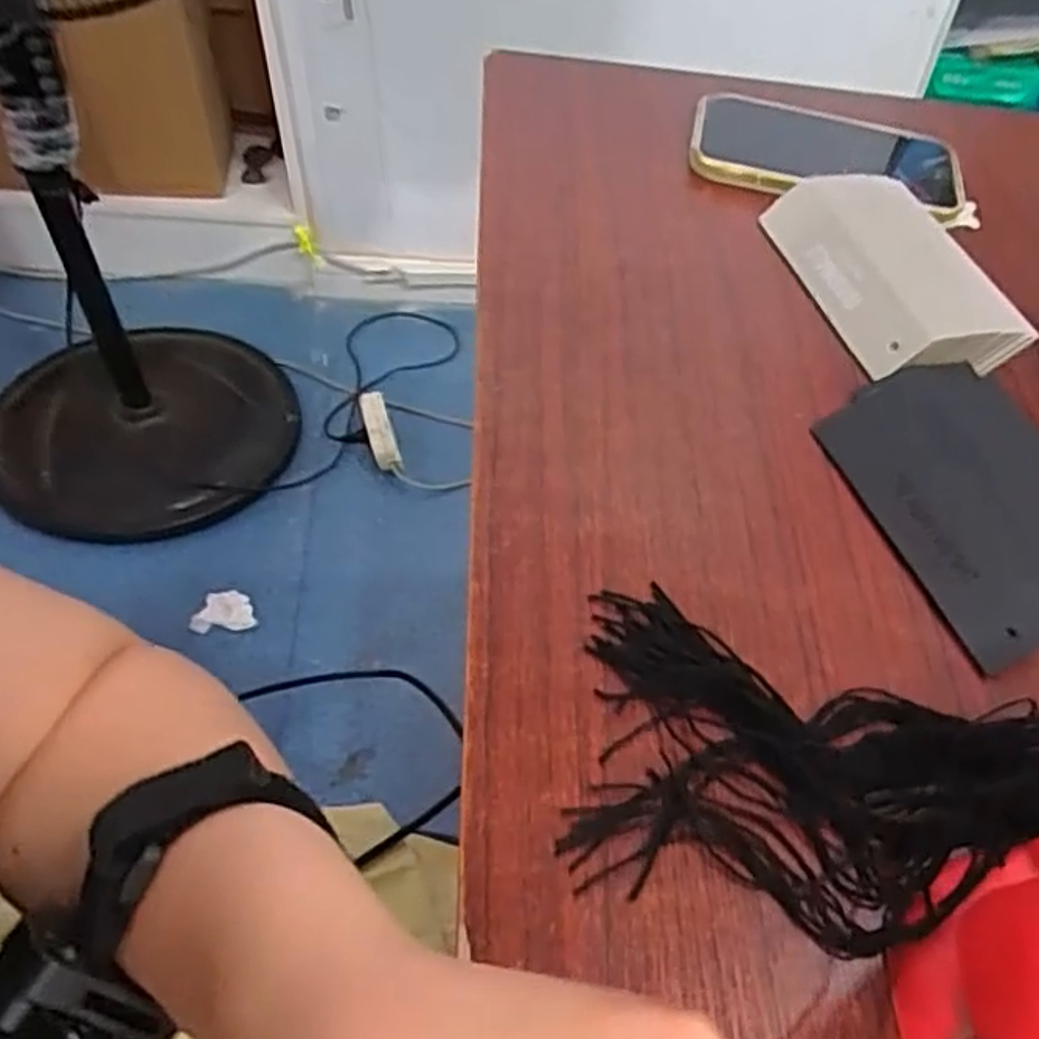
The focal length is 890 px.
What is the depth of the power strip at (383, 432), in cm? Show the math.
Opposite edges: (368, 391), (391, 473)
True size ≈ 12.7 cm
Size in the image = √((391 − 368)² + (473 − 391)²) = 85 px
Depth = focal length × true size / size in the image = 890 × 12.7 / 85 = 133.0 cm
